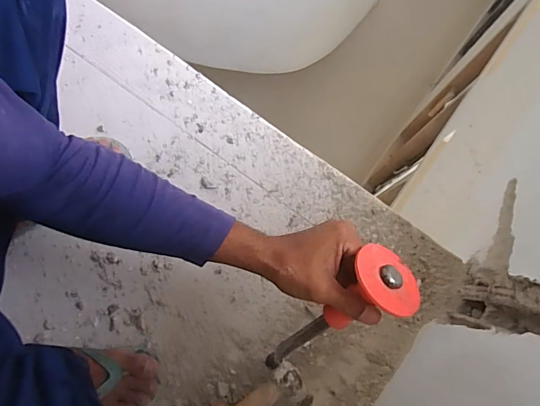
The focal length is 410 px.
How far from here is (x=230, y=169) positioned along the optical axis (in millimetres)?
692

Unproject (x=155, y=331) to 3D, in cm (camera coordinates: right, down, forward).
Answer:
(-17.8, 20.0, 64.2)

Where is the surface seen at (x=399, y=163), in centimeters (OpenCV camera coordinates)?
(88.8, -27.0, 284.4)

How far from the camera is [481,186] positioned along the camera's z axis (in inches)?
34.57

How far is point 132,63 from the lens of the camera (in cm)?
71.9

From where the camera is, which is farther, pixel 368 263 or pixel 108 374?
pixel 108 374

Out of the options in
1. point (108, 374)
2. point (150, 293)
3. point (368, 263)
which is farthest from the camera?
point (150, 293)

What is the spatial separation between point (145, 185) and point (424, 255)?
467mm

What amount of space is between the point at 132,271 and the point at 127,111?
271 millimetres

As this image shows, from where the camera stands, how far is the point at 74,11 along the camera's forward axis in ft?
2.35

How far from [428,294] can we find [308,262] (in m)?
0.33

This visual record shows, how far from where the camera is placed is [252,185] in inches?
27.13

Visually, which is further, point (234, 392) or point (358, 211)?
point (358, 211)

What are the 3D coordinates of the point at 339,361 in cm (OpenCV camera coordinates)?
(10.7, 24.6, 64.3)

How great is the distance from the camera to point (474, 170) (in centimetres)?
97.0

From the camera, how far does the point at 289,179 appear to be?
2.276 ft

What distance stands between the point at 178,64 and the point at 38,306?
0.46m

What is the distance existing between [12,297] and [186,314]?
0.914 ft

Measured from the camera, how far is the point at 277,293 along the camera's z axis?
65.5cm

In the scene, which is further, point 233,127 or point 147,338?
point 233,127

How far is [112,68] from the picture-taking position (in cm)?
71.8

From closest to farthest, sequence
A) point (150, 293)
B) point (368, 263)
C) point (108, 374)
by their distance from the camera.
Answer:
point (368, 263) → point (108, 374) → point (150, 293)

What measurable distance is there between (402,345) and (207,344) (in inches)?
11.86
